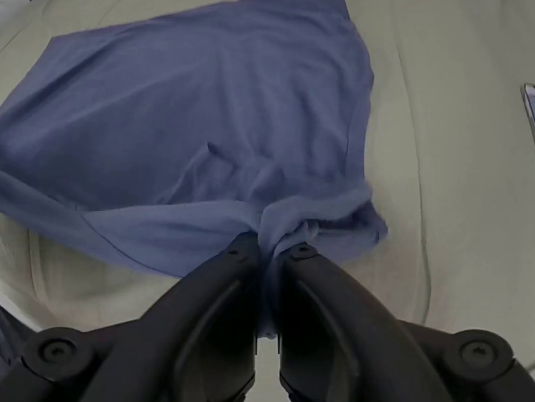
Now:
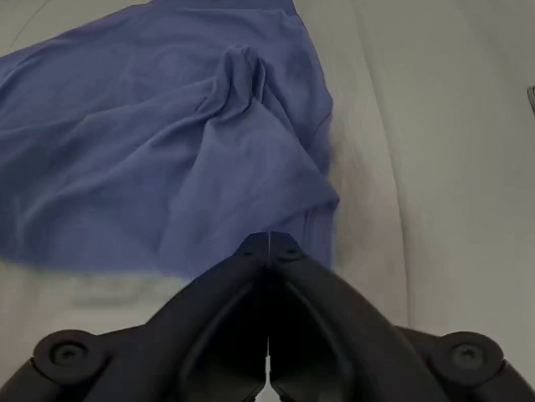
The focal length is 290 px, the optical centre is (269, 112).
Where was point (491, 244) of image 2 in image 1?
[482, 173]
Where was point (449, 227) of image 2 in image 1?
[451, 157]
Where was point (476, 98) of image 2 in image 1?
[478, 84]
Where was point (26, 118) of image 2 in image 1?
[132, 70]
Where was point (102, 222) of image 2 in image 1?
[209, 134]
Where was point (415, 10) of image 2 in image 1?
[440, 24]
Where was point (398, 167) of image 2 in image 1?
[417, 117]
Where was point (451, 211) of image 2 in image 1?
[453, 148]
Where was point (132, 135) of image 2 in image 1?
[235, 82]
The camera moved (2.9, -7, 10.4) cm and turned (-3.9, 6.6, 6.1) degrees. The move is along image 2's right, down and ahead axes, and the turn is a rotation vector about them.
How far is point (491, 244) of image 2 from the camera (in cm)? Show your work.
In image 1: (482, 173)
Lens distortion: too large to triangulate
Depth ≈ 14.9 cm
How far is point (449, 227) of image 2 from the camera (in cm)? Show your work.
In image 1: (451, 157)
Lens distortion: too large to triangulate
Depth ≈ 16.4 cm
